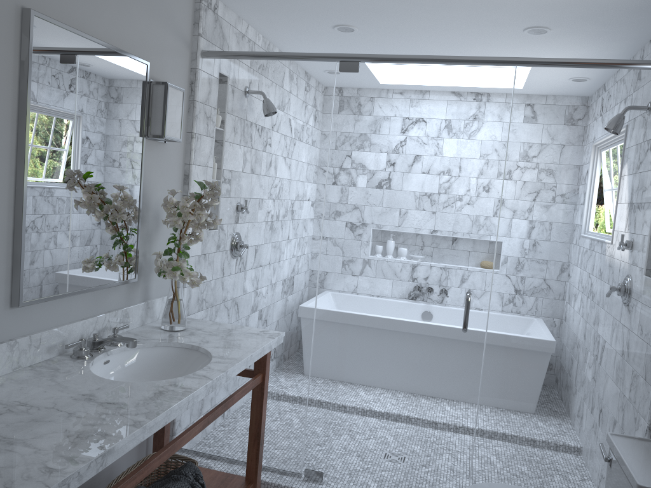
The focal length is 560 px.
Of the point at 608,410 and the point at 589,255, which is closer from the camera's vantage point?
the point at 608,410

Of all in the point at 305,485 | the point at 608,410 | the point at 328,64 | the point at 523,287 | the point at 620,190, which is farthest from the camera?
the point at 328,64

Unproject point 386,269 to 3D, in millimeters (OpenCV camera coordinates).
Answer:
(729, 306, 6700)

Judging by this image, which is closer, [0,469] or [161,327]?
[0,469]

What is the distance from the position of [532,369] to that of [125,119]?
15.3 ft

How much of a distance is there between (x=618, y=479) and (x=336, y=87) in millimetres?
6689

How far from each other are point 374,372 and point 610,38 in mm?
3706

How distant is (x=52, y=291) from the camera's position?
2.04 metres

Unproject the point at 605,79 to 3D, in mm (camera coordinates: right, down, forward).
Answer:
(3415, -2004, 6875)

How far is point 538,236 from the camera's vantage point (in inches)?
262

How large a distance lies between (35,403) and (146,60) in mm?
1535

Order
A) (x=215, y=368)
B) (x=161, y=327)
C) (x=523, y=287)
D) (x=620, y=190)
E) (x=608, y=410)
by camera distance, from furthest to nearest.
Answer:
(x=523, y=287) > (x=620, y=190) > (x=608, y=410) > (x=161, y=327) > (x=215, y=368)

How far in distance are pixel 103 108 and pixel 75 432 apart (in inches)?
49.9

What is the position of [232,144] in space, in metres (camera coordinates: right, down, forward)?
(-1.04, -1.12, 6.36)

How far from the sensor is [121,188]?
238 centimetres

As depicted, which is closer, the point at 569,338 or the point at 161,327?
the point at 161,327

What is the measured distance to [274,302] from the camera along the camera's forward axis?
6199 mm

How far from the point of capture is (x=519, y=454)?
4941 millimetres

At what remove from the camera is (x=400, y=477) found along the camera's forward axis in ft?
14.6

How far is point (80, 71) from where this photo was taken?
2.06m

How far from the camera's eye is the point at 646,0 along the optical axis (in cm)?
253

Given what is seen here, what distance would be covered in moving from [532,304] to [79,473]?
19.3ft

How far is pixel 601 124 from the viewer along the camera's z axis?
6.70 meters
